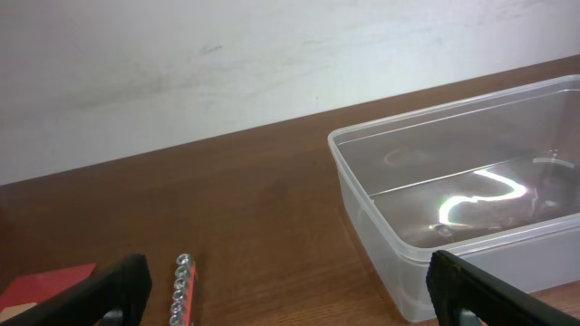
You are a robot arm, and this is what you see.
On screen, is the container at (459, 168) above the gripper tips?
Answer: yes
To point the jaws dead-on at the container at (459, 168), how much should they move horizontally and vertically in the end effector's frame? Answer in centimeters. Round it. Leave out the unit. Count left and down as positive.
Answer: -22, 10
